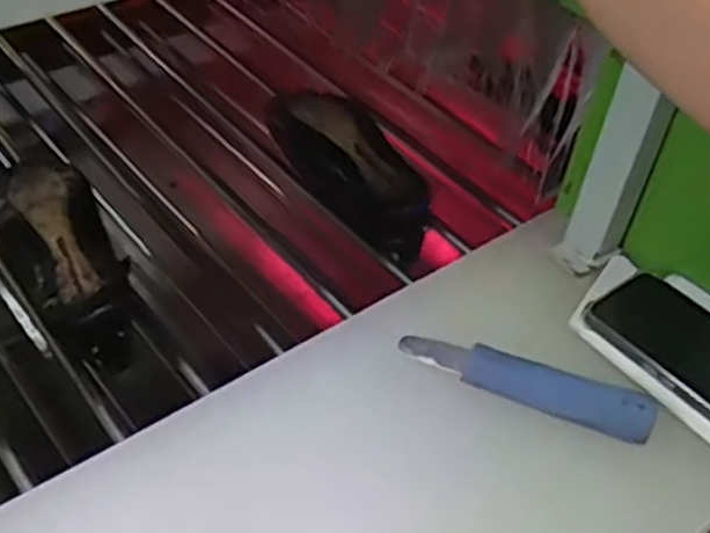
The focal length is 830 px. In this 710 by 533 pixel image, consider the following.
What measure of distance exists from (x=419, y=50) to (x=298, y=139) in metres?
0.133

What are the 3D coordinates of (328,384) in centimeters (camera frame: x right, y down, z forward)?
(-1.7, 7.3, 51.2)

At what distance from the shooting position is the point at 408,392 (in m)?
0.516

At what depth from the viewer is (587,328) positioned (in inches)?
21.94

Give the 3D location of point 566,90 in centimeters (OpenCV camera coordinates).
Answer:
(16.4, -13.6, 64.6)

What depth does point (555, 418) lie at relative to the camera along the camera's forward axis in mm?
506

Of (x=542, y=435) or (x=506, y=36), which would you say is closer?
(x=542, y=435)

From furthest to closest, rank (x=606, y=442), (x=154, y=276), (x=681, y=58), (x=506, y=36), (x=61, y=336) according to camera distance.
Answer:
(x=154, y=276)
(x=506, y=36)
(x=61, y=336)
(x=606, y=442)
(x=681, y=58)

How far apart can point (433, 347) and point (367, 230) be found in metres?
0.185

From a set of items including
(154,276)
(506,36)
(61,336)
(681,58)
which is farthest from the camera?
(154,276)

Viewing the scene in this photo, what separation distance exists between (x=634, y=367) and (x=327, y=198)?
0.997 feet

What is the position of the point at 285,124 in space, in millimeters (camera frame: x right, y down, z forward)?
(-64, -130, 760)

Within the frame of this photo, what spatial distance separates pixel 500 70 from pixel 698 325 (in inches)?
9.99

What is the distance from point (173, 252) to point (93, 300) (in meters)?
0.418

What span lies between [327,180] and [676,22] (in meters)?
0.425

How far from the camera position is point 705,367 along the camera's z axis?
1.893 feet

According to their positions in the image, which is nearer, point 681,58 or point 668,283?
point 681,58

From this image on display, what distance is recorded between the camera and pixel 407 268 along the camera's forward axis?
691 mm

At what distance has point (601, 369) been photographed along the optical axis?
21.74 inches

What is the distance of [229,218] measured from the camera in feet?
3.222

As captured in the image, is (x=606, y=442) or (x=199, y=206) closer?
(x=606, y=442)

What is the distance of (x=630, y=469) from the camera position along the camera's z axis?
19.45 inches

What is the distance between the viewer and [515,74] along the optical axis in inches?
26.34
